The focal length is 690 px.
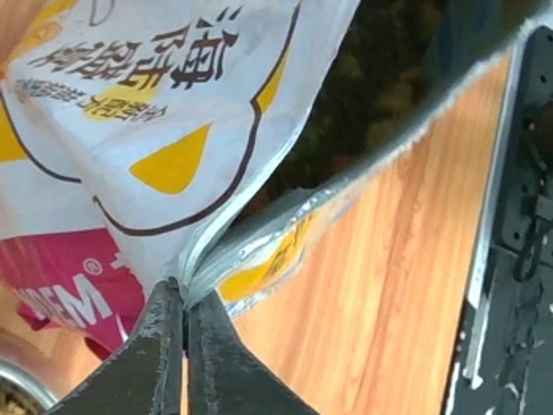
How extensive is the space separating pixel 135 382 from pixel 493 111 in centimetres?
53.1

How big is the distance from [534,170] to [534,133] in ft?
0.095

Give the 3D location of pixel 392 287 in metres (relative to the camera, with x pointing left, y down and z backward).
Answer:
(-0.080, 0.057, -0.498)

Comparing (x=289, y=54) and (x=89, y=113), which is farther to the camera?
(x=89, y=113)

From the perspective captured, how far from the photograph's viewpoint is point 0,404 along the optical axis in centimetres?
32.9

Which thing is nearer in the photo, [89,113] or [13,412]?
[89,113]

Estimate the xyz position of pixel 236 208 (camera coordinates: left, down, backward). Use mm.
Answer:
(8, 0, -138)

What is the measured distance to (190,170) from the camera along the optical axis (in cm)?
14.8

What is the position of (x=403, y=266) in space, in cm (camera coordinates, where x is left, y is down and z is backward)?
(-8.9, 4.3, -50.6)

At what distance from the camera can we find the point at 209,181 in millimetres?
143

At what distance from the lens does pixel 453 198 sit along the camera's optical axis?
539mm

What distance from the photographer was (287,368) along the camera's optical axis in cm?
44.8

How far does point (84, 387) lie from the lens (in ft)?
0.287

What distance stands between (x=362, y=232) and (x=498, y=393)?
0.530 ft

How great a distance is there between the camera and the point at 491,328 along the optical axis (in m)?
0.534

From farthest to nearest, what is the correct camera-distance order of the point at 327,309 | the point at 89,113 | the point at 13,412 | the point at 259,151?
the point at 327,309 → the point at 13,412 → the point at 89,113 → the point at 259,151

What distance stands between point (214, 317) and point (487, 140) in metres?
0.485

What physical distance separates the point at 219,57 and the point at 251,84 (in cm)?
1.7

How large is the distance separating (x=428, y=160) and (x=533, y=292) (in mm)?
133

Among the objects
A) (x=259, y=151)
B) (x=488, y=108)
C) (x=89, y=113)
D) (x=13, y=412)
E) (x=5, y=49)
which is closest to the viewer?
(x=259, y=151)

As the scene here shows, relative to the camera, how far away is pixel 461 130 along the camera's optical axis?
556 mm

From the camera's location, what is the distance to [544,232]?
56.4cm

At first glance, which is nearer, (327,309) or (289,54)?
(289,54)
